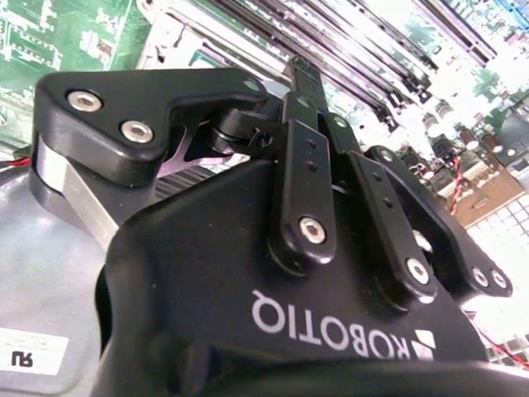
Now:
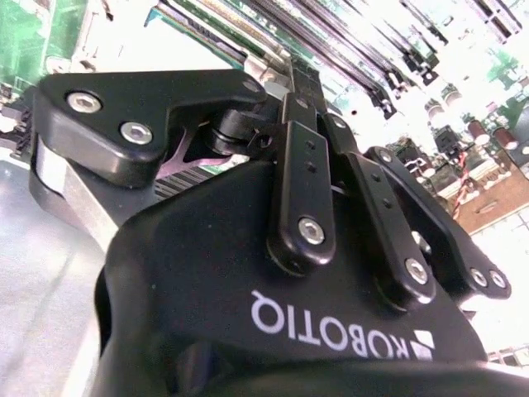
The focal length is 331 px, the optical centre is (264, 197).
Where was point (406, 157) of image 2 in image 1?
[408, 163]
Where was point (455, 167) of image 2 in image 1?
[450, 169]
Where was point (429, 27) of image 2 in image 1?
[422, 57]
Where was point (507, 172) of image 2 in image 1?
[496, 172]
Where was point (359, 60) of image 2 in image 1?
[365, 84]
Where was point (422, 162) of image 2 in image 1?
[422, 166]
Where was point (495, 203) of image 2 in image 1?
[487, 199]
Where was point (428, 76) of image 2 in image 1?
[423, 95]
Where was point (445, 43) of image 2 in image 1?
[436, 70]
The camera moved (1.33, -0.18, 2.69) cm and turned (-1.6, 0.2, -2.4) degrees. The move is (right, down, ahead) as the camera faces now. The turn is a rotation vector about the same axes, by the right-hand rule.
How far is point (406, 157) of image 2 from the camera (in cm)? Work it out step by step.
Match in image 1: (408, 163)
Lens distortion: small
Without the rotation = (408, 163) rotated by (1.6, -0.2, 2.4) degrees = (409, 160)
Parallax in x = 409 - 406 = 3 px, too small to triangulate
Depth by eye: about 17.4 cm
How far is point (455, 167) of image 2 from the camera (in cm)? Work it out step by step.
Match in image 1: (450, 169)
Lens distortion: small
Without the rotation = (450, 169) rotated by (1.6, -0.2, 2.4) degrees = (450, 168)
Parallax in x = 450 - 455 = -5 px, too small to triangulate
Depth by eye: about 18.0 cm
